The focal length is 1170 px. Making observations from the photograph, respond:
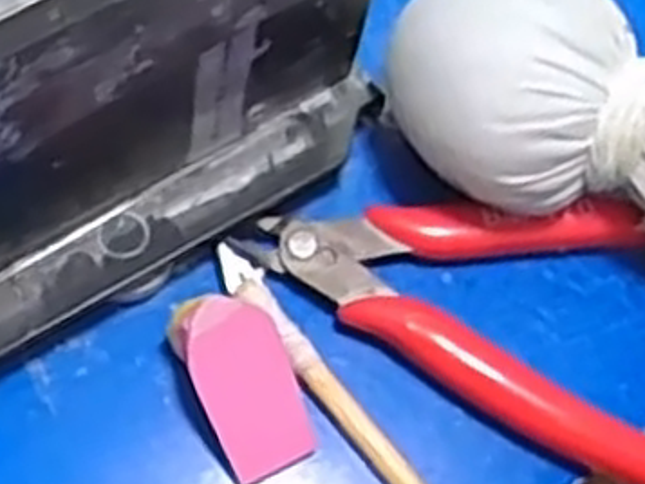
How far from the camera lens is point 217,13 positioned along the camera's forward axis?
0.234 metres

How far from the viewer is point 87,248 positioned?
0.915 feet

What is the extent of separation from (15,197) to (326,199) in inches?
3.59

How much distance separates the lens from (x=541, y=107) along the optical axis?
0.274 metres

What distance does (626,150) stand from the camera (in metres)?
0.281

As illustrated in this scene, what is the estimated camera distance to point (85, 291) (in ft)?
0.907

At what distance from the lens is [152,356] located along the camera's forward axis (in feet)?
0.934

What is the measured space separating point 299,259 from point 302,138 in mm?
31

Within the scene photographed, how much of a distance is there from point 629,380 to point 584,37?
83mm

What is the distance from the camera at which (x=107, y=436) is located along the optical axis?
27.5 cm

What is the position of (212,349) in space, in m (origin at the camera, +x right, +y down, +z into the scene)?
(-0.025, 0.025, 0.267)

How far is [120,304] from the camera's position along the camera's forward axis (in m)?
0.288

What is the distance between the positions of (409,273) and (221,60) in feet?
0.255

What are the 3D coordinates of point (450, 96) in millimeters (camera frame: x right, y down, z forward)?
(28, -33, 277)

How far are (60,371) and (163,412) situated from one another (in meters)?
0.028

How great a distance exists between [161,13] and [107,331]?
0.095 m

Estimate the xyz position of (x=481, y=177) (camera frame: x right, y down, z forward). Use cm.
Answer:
(3.5, -1.5, 28.1)

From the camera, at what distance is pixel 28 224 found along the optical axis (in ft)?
0.876
